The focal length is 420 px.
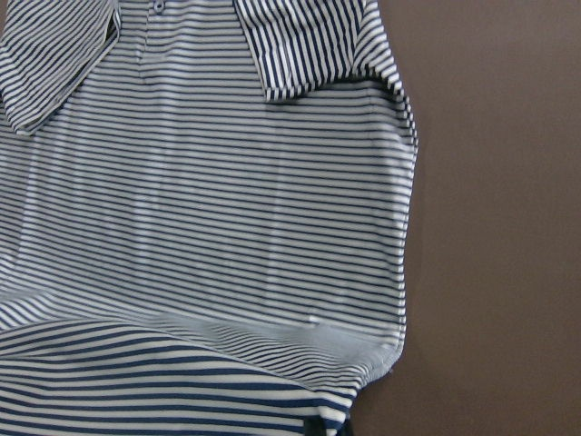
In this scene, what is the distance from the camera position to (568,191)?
0.284 meters

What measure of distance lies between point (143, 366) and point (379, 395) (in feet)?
0.597

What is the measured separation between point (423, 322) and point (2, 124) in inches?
17.95

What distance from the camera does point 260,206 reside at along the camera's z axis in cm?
35.1

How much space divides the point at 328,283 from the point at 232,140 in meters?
0.145

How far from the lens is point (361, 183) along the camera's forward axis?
325 millimetres

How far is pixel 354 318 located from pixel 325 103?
0.170 meters

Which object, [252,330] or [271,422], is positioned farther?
[252,330]

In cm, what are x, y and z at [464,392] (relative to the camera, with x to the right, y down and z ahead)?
(12.4, 12.6, 30.1)

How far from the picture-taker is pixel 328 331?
32.1cm

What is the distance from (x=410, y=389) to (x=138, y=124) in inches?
12.65

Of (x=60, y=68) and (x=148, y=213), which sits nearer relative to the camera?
(x=148, y=213)

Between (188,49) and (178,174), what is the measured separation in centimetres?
11.1

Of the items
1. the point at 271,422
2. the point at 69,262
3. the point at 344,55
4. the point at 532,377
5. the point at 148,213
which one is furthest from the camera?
the point at 69,262

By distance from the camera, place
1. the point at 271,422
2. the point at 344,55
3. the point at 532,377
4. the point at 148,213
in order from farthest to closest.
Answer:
the point at 148,213 → the point at 344,55 → the point at 532,377 → the point at 271,422

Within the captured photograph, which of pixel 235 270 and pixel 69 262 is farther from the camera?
pixel 69 262

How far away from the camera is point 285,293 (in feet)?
1.121

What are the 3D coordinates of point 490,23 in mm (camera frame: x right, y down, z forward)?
(142, -138, 299)

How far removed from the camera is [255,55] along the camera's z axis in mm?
352

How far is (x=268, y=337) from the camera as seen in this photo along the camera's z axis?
1.042 ft

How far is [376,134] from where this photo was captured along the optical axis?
1.059ft

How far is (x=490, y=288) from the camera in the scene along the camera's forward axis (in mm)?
297

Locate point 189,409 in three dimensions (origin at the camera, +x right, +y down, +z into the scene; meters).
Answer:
(-0.050, 0.094, 0.204)
